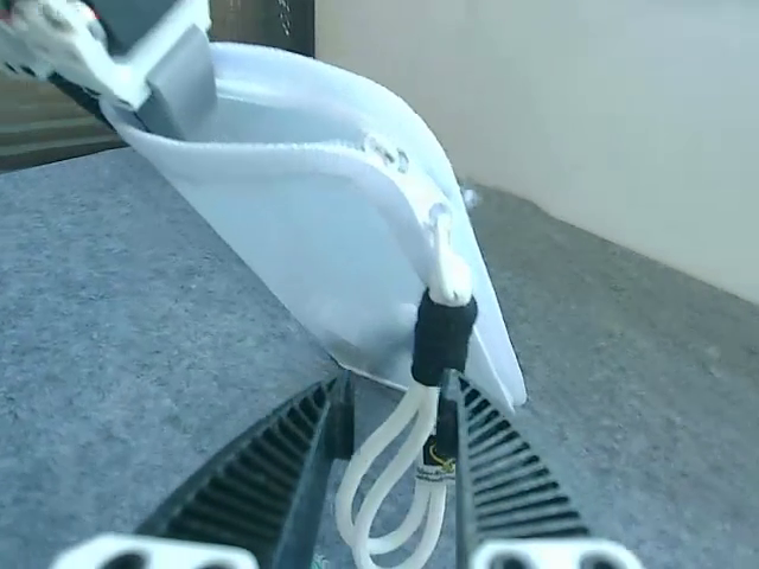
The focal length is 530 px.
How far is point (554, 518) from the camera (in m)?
0.082
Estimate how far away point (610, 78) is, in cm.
45.0
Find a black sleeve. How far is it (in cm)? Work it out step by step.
Position in the image: (441, 338)
Edge pixels: (414, 335), (468, 345)
Span in pixels = √((468 − 414)² + (345 − 335)²) = 55 px
Real span ≈ 1.5 cm
Distance = focal length × real span ÷ span in pixels = 530 × 1.5 ÷ 55 = 14.5 cm
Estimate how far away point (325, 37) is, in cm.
69.3
